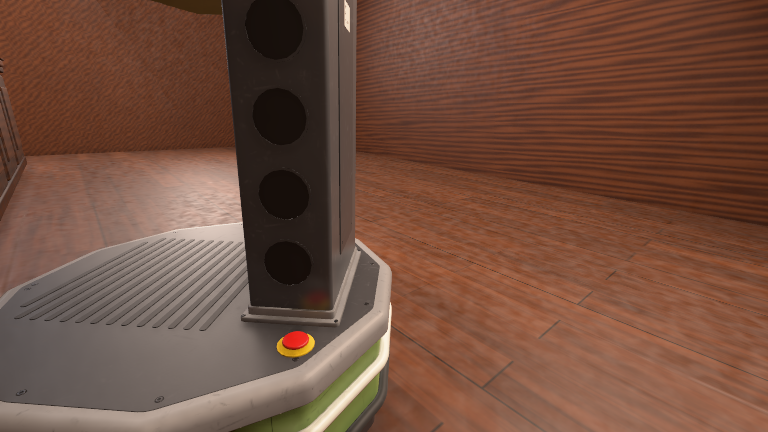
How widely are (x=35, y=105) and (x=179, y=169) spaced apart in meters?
1.729

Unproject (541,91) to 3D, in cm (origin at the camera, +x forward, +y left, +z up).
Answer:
(268.7, -122.3, 96.7)

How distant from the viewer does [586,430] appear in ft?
2.097

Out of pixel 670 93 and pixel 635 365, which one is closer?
pixel 635 365

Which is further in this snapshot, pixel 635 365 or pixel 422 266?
pixel 422 266

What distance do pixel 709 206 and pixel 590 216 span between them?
77.9 cm

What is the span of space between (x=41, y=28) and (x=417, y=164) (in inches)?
146.55

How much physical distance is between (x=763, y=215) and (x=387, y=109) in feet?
10.401

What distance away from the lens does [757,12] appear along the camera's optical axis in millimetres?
1811

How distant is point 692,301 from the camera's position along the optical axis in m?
1.103

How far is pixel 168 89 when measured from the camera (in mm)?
3935

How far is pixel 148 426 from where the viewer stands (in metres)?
0.332

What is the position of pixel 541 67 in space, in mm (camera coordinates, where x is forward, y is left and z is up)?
(2656, -1209, 1140)

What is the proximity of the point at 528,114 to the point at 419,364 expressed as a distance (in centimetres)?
255.6

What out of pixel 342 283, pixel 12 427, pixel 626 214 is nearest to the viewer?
pixel 12 427

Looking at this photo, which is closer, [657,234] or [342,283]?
[342,283]

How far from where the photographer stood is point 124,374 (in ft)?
1.277

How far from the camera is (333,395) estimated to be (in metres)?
0.465

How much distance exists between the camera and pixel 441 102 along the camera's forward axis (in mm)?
3408

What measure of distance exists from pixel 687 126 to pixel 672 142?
11.2cm

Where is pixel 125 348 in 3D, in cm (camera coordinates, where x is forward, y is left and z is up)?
(43.0, 32.1, -16.5)

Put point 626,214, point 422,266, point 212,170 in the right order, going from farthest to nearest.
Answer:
point 212,170
point 626,214
point 422,266

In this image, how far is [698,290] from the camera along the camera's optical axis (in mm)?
1175
